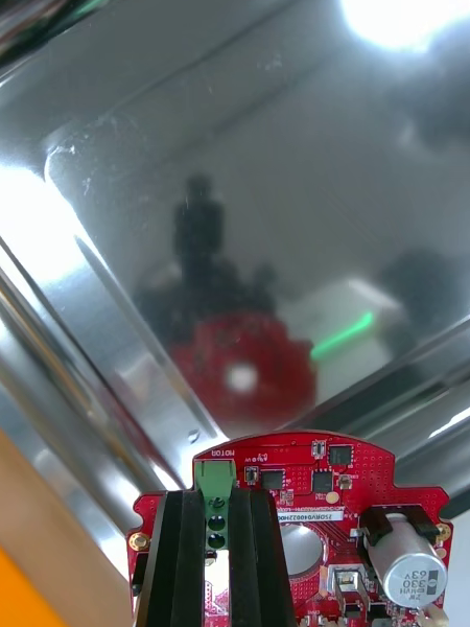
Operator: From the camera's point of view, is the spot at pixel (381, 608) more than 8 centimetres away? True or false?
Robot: true
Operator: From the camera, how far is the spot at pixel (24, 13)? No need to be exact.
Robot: approximately 13 centimetres
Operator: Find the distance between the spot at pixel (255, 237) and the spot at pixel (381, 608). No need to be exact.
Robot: approximately 13 centimetres
